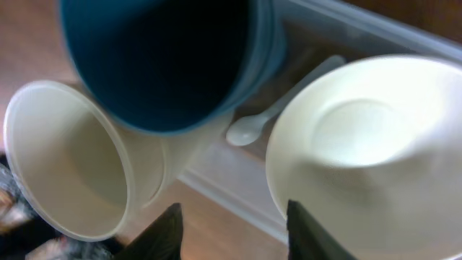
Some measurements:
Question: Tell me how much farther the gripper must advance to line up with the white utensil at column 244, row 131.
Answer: about 0.202 meters

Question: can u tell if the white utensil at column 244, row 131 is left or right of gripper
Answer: right

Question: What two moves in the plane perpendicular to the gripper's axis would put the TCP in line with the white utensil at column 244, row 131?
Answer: right by 0.018 meters, down by 0.056 meters

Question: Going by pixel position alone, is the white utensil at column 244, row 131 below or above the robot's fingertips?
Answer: above

